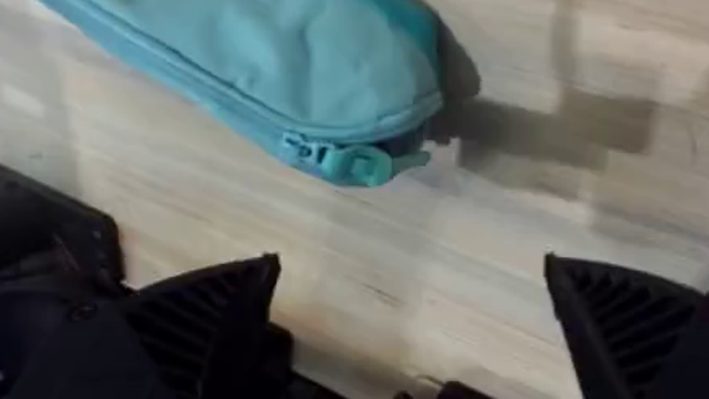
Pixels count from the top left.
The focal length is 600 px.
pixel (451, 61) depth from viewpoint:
12 inches.
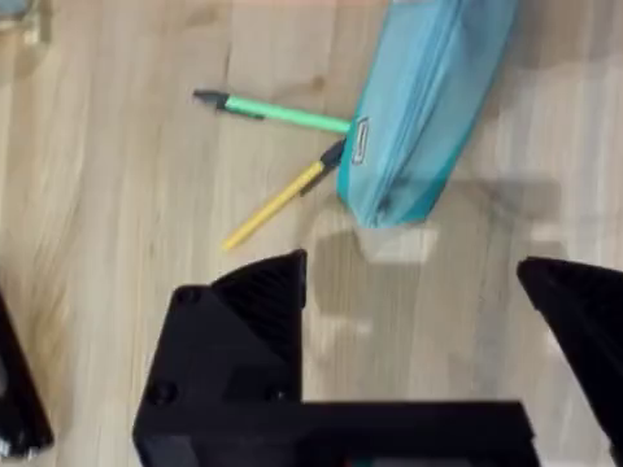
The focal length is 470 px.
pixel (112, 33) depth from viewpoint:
17 inches.
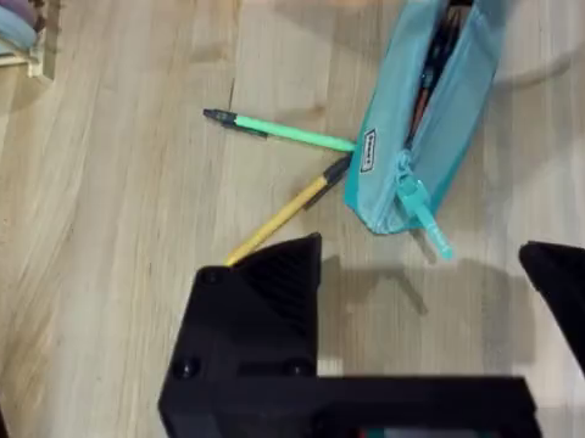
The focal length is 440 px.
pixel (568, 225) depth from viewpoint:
13 inches.
